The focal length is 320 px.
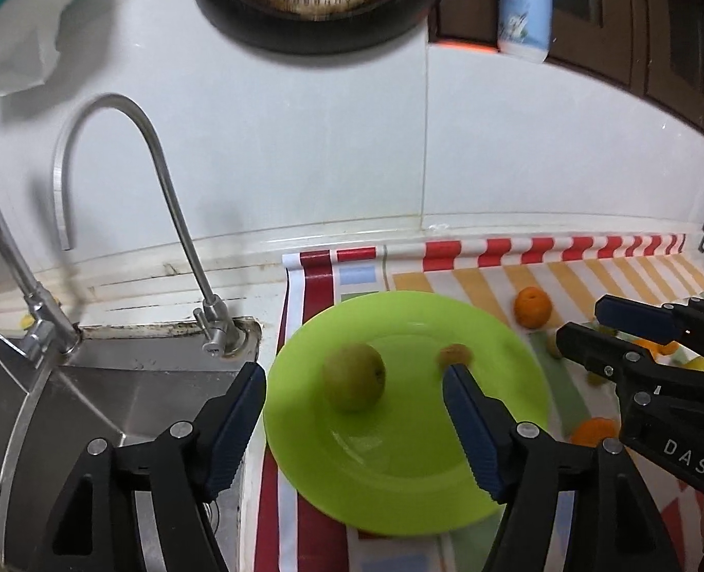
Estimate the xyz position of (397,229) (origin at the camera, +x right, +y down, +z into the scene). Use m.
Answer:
(0.051, -0.064, 0.347)

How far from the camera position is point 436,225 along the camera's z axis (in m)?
0.349

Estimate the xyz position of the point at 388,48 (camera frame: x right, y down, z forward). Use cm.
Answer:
(3.2, -21.1, 22.2)

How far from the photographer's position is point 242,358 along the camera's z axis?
299 mm

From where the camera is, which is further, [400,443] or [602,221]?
[602,221]

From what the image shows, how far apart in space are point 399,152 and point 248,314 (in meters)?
0.230

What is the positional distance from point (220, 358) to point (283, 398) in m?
0.116

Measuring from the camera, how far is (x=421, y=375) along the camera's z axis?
0.248 metres

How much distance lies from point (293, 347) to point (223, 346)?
72 mm

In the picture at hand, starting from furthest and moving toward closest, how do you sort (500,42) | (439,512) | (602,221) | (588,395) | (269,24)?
(602,221)
(500,42)
(588,395)
(269,24)
(439,512)

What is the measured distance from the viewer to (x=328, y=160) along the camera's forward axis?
0.293 meters

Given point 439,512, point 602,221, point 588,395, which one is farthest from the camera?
point 602,221

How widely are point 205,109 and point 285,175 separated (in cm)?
10.8

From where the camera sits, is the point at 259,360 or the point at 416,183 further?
the point at 416,183

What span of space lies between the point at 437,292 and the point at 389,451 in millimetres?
184

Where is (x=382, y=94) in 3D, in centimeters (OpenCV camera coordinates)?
(2.8, -17.6, 25.2)

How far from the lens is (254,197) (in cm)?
31.1

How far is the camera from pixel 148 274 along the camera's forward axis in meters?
0.343

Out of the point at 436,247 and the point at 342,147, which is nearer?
the point at 342,147

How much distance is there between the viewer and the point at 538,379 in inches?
8.51

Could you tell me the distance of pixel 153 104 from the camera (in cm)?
22.8

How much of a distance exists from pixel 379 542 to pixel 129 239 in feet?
1.341

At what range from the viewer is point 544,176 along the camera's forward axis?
0.309 m
